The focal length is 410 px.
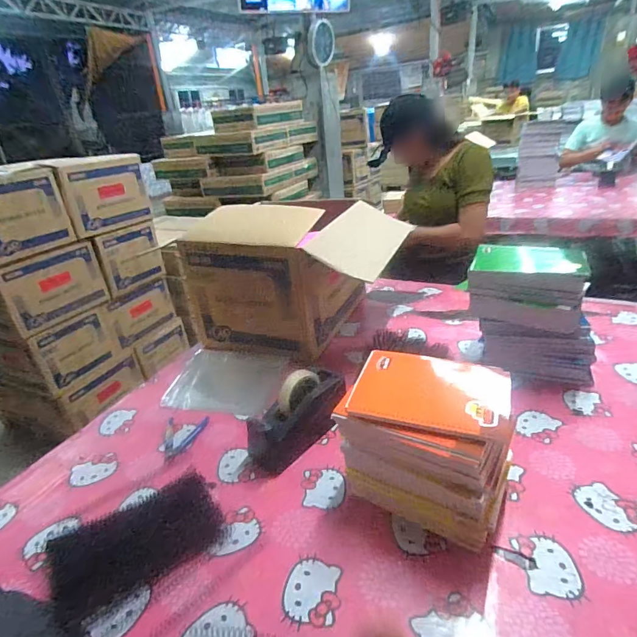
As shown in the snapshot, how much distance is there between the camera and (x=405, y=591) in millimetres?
525

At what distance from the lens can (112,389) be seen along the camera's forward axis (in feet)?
7.128

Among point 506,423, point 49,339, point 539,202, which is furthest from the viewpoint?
point 539,202

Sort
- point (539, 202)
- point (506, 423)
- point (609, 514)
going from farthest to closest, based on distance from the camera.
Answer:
point (539, 202), point (609, 514), point (506, 423)

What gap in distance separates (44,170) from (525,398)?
6.434 ft

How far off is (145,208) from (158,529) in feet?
6.249

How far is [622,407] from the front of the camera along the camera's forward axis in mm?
781

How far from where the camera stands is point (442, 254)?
1446 millimetres

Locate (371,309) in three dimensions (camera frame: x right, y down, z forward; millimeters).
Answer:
(164, -27, 1260)

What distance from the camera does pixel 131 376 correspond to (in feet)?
7.405

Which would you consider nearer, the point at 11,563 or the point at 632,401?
the point at 11,563

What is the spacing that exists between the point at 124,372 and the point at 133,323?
10.50 inches

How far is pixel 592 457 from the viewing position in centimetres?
68.7

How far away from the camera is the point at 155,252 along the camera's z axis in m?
2.251

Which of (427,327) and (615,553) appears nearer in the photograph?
(615,553)

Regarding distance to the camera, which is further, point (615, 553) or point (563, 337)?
point (563, 337)

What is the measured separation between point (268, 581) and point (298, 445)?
8.89 inches

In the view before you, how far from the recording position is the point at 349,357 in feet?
3.358

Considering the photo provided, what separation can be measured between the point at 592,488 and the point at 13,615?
0.837 meters

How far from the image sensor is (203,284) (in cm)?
104.7

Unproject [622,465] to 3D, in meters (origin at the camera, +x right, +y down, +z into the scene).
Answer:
(0.495, 0.239, 0.667)

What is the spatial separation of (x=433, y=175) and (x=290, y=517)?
1205mm

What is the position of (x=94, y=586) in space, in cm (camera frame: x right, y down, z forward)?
(-30.7, 36.7, 56.2)
